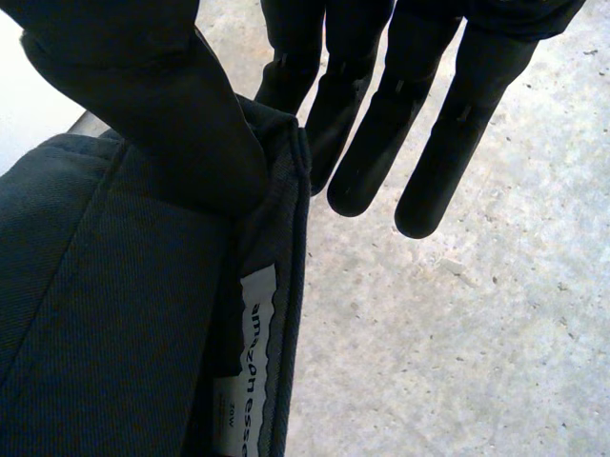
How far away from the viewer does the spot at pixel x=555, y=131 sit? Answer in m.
0.705
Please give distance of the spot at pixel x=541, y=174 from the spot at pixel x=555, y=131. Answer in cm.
9.1
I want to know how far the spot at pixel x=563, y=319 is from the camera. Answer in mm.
633
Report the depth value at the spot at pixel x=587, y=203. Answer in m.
0.668
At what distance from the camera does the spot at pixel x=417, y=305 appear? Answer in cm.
67.9
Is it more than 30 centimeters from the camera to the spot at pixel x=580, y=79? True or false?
True.
